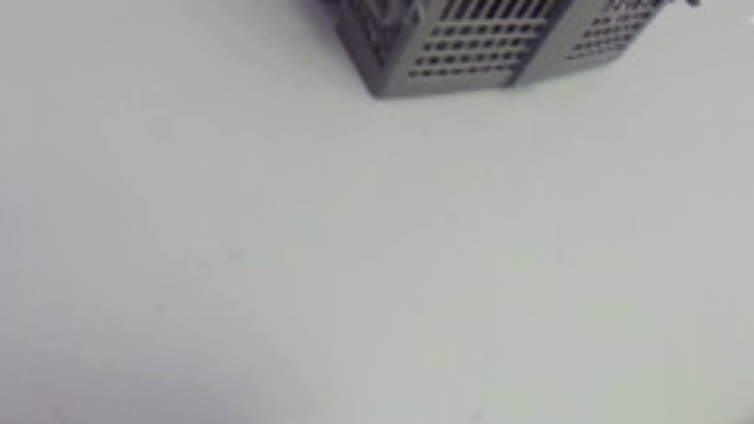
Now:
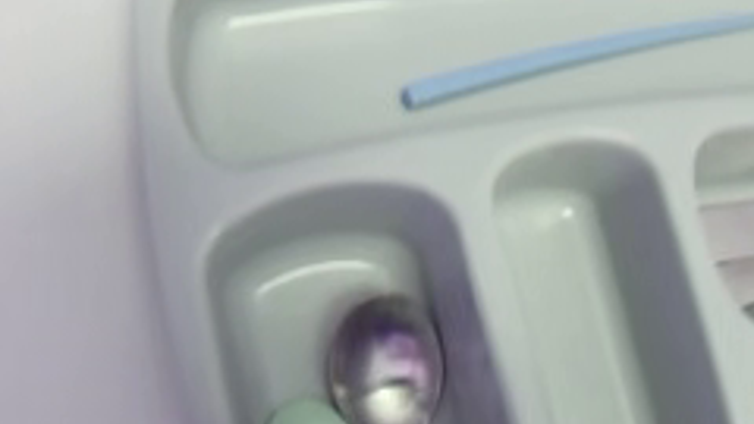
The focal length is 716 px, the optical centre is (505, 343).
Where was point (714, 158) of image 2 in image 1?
out of view
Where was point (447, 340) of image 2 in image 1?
out of view
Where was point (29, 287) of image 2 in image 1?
out of view
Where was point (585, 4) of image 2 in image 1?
out of view
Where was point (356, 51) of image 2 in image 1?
out of view
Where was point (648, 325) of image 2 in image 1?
out of view
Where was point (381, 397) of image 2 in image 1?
out of view
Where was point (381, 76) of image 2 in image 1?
out of view
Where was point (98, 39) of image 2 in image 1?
out of view
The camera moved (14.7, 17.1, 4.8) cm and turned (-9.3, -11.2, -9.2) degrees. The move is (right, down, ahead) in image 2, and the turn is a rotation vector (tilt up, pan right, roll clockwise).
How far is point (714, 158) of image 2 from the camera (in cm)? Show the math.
Same point in image 1: out of view, so can't triangulate
Depth by eye ≈ 18.7 cm
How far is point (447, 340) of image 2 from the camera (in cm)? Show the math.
Same point in image 1: out of view, so can't triangulate
Depth by eye ≈ 16.6 cm
